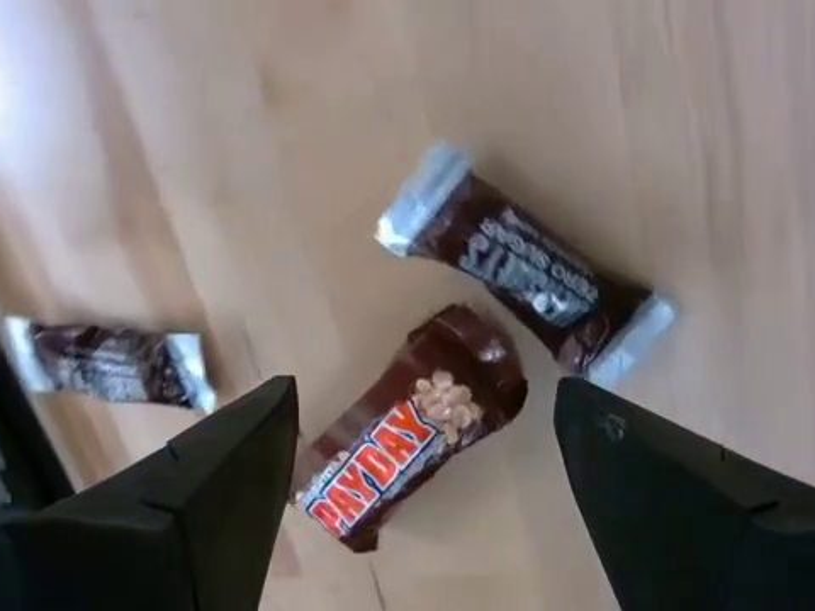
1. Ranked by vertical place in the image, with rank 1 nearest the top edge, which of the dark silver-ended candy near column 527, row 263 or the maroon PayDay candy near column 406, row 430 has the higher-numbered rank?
The maroon PayDay candy.
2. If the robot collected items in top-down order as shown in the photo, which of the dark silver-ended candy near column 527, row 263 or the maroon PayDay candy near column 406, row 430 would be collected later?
The maroon PayDay candy.
